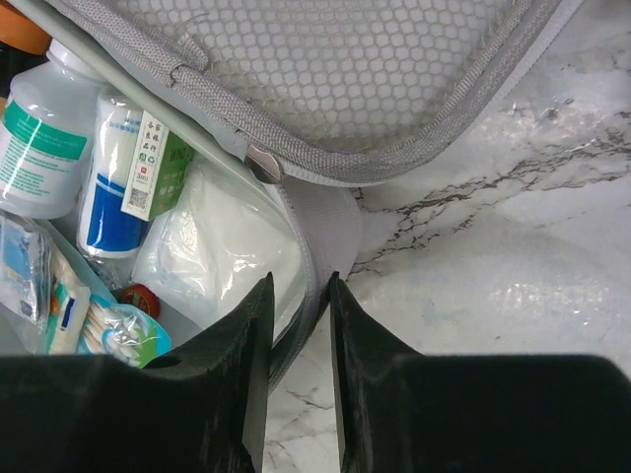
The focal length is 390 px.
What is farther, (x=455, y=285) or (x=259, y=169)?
(x=455, y=285)

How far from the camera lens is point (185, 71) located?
0.113m

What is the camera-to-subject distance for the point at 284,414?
23.5cm

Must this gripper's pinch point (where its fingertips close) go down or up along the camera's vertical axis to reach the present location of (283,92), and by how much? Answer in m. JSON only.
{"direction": "up", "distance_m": 0.064}

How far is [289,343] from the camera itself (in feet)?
0.441

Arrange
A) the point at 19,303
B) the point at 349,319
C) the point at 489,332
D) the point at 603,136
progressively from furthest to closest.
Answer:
the point at 19,303
the point at 489,332
the point at 603,136
the point at 349,319

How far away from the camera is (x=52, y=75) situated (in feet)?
0.597

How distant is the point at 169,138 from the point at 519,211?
0.162 metres

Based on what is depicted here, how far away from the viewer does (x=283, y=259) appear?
0.610ft

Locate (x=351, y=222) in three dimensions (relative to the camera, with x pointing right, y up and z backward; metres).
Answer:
(0.015, 0.007, -0.174)

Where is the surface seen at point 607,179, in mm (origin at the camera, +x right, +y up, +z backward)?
(125, 25, -165)

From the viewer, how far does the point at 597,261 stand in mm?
172

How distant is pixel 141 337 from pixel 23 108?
0.417ft

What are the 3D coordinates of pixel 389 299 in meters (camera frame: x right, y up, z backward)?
(0.037, -0.032, -0.202)

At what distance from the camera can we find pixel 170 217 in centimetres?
19.9

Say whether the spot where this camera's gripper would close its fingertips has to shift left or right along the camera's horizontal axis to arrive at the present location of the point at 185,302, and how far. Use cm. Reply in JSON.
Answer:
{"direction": "left", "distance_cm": 6.3}

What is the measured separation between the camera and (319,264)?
14.0 cm

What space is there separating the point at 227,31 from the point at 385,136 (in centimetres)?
5.8

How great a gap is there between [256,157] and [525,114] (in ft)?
0.414

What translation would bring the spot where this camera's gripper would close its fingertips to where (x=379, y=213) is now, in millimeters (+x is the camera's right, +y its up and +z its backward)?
(37, 32, -46)

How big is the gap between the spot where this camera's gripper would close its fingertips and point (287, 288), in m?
0.038

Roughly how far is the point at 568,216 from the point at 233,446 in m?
0.168

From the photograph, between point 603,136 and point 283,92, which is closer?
point 283,92

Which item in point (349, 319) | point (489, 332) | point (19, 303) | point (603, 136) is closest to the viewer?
point (349, 319)

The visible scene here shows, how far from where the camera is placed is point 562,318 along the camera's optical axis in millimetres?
180

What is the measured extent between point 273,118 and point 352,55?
0.030 metres

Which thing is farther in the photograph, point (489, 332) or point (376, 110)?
point (489, 332)
